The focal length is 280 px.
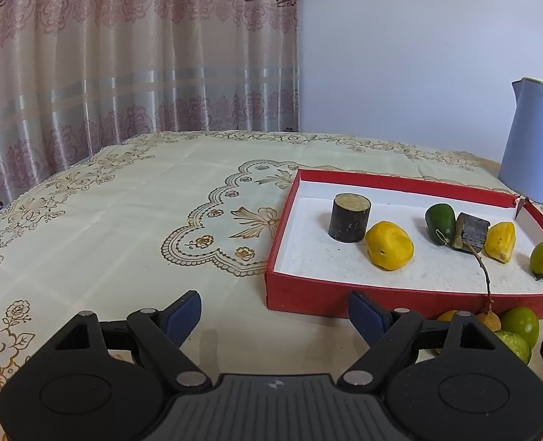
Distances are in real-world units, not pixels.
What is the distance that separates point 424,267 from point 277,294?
0.135 meters

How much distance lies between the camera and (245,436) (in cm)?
4.3

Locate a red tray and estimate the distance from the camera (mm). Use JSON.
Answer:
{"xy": [304, 297], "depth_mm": 174}

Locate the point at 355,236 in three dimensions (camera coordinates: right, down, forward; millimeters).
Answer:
(76, 14, 249)

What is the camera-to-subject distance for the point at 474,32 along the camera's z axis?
0.765 meters

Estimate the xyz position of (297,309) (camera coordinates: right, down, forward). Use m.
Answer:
(0.017, 0.059, 0.182)

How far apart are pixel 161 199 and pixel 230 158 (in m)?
0.173

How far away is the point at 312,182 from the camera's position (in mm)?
330

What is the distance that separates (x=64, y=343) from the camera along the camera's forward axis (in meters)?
0.069

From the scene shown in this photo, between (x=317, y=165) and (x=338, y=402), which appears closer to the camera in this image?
(x=338, y=402)

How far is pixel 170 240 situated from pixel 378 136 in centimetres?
118.1

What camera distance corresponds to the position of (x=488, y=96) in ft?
2.836

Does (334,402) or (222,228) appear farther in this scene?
(222,228)

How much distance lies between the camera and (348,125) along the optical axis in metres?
1.256

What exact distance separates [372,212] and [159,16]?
2.994 feet

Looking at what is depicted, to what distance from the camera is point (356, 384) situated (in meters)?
0.056

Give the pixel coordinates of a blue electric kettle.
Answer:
(535, 145)

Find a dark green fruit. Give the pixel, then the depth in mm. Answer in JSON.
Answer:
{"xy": [440, 223], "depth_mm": 241}

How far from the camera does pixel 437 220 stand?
0.245 metres
